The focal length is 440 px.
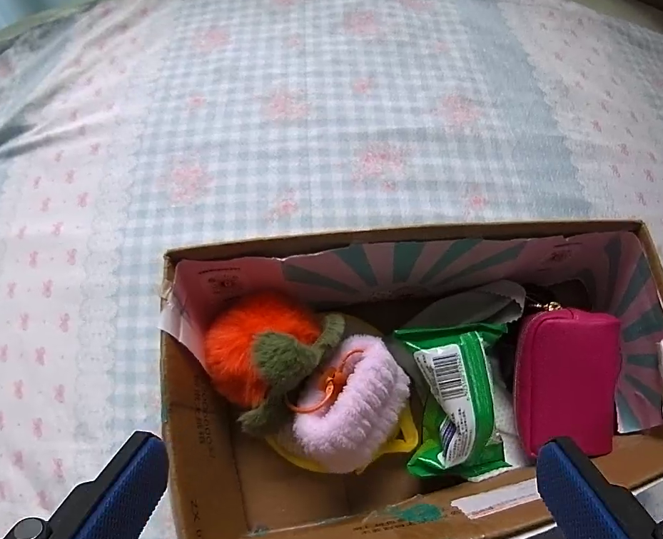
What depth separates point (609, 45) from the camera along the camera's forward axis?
0.477 metres

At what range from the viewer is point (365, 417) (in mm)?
232

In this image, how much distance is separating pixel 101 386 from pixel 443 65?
45.6cm

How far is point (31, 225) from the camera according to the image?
1.195 feet

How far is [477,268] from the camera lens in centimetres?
28.1

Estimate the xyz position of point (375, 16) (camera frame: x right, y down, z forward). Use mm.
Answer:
(48, -305, 464)

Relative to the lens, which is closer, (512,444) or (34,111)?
(512,444)

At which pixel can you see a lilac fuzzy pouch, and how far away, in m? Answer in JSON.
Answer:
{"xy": [350, 404], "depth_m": 0.230}

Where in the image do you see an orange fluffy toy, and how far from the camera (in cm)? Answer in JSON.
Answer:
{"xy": [257, 340], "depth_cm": 22.9}

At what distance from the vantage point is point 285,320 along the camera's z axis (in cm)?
24.5

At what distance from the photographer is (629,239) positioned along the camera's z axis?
261mm

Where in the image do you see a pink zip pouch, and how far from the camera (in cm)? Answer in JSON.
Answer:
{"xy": [568, 375], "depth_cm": 24.3}

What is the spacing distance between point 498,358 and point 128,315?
0.284 metres

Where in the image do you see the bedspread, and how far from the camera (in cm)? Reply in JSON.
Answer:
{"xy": [282, 112], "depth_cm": 40.5}

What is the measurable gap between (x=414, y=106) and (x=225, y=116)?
0.605 feet

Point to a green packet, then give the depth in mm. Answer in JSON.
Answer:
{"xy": [458, 404], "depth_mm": 244}

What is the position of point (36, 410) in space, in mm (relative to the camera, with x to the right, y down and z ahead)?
(-249, 110, 292)

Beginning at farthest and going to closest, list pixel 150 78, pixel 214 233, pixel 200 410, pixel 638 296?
pixel 150 78 → pixel 214 233 → pixel 638 296 → pixel 200 410

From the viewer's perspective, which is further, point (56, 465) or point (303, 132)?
point (303, 132)

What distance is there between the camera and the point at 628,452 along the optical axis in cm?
22.4

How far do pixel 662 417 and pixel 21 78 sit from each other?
793 mm

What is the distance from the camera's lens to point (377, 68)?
0.432 metres
